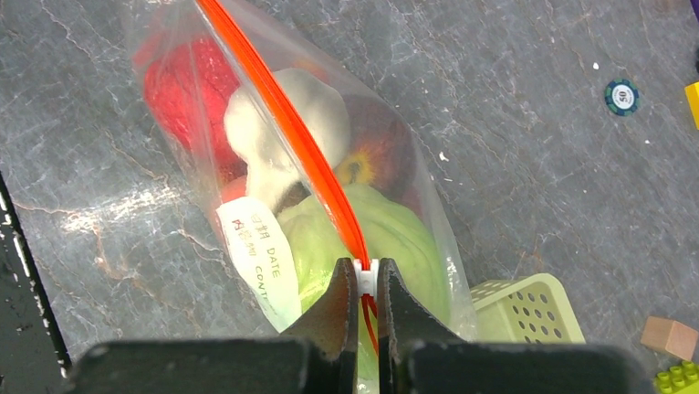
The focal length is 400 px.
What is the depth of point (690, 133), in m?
0.431
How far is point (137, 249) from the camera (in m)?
0.320
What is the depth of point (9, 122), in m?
0.311
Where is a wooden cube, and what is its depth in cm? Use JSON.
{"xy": [668, 337], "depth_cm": 37.1}
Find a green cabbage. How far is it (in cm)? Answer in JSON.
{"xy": [316, 255], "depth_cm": 16.1}
